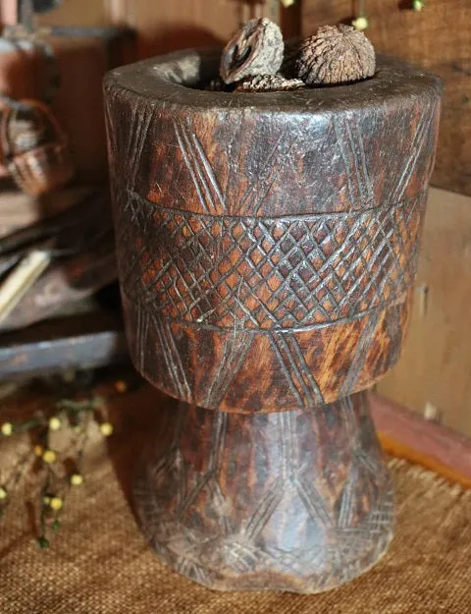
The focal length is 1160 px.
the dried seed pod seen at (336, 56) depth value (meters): 0.503
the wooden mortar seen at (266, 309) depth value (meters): 0.493
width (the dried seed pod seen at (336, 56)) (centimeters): 3.4
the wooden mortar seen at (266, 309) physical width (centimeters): 12.3
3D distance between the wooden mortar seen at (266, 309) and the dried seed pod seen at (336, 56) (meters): 0.114
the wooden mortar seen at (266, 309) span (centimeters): 21.5
